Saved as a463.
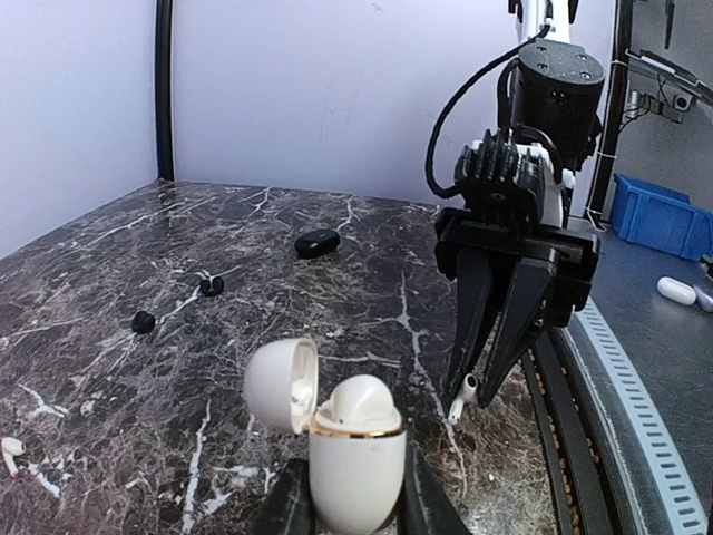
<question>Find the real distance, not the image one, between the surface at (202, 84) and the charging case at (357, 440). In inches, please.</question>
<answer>35.9 in</answer>
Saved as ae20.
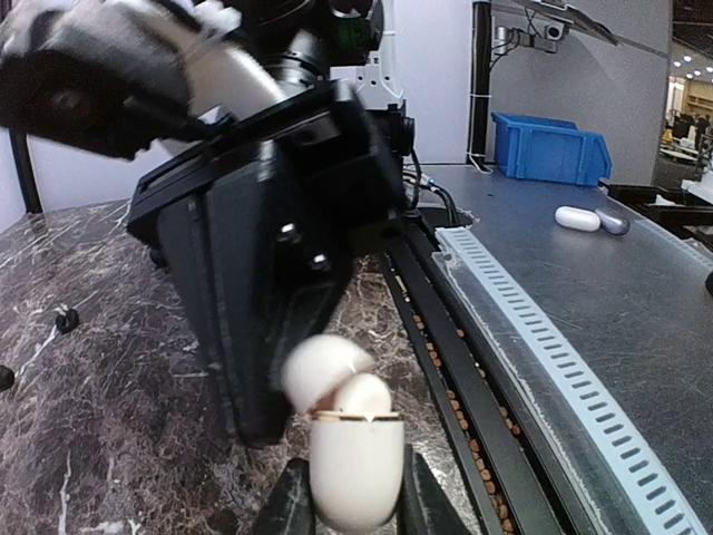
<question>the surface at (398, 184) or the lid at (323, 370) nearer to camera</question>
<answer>the lid at (323, 370)</answer>
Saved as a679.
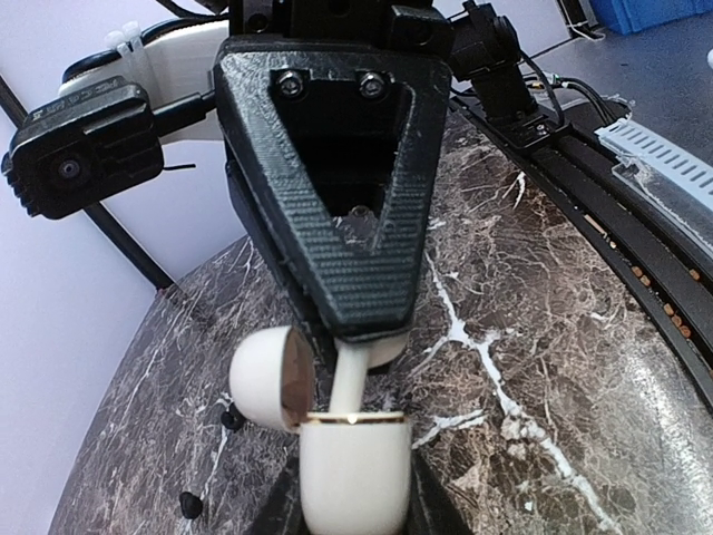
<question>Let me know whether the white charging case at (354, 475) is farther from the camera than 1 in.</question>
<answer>yes</answer>
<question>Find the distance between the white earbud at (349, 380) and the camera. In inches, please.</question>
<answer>2.7 in</answer>
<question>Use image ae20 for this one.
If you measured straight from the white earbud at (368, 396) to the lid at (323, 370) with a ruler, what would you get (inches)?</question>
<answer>0.5 in</answer>
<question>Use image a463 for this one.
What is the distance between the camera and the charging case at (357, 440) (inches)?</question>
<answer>2.8 in</answer>
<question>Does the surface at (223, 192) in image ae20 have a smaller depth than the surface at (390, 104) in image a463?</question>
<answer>yes</answer>
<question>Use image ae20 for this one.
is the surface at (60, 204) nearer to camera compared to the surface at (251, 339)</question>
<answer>no</answer>
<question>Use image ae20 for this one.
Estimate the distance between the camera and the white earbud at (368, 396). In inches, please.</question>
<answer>3.2 in</answer>
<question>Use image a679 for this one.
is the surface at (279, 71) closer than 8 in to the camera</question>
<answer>yes</answer>
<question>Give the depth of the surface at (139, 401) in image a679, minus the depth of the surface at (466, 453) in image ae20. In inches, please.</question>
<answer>9.9 in</answer>
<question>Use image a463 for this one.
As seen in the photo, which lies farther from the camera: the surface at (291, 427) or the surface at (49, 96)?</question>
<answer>the surface at (49, 96)</answer>
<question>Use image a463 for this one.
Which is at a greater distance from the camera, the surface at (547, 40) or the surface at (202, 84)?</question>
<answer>the surface at (202, 84)</answer>
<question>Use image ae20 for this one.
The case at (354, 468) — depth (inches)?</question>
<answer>2.8 in</answer>
